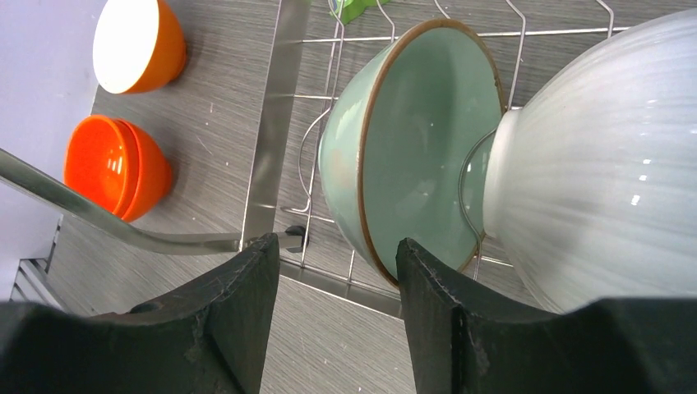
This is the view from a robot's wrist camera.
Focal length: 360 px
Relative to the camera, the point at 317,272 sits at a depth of 29.7 centimeters.
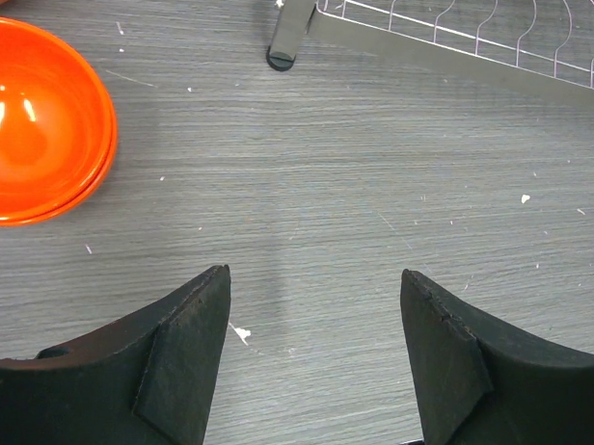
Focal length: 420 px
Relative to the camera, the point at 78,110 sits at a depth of 26.3 centimeters.
